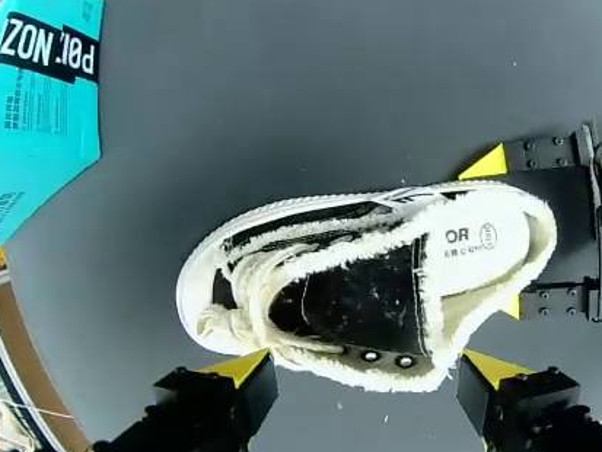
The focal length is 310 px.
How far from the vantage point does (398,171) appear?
20.7 cm

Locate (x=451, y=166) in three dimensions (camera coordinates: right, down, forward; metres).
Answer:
(0.105, -0.044, 0.198)

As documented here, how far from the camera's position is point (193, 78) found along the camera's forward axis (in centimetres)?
23.3

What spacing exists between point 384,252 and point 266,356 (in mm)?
63

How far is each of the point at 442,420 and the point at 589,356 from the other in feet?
0.549

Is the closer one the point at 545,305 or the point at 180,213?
the point at 545,305

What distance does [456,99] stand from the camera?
19.2 cm

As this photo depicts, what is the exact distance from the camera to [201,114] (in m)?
0.234

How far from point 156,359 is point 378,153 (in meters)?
0.287

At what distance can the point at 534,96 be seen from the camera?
0.176 metres

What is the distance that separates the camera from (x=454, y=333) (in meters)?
0.136

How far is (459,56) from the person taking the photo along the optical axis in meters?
0.186

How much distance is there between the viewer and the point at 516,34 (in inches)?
6.75

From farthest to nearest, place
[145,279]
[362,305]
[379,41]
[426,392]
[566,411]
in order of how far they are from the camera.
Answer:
[145,279], [426,392], [379,41], [362,305], [566,411]

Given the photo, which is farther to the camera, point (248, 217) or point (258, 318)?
point (248, 217)

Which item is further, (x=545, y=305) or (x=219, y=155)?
(x=219, y=155)

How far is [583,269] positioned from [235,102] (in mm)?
324

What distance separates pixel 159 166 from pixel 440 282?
0.241m

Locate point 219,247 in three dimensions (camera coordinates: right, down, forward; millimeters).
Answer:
(-52, 13, 191)

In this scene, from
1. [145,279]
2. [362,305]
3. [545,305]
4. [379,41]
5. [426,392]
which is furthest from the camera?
[145,279]

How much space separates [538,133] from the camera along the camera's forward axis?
179mm

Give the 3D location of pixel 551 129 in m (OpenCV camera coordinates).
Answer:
(0.191, -0.083, 0.175)

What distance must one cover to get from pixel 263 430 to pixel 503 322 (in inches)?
9.86
